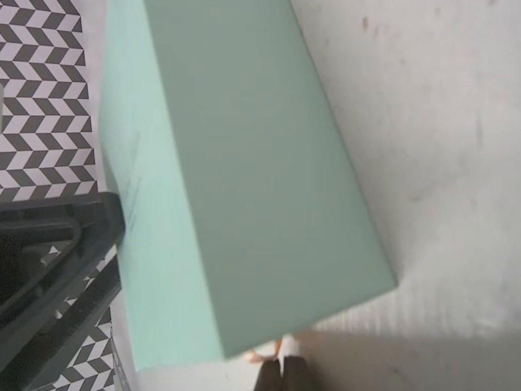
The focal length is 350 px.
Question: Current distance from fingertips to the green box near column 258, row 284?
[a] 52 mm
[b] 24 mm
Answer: a

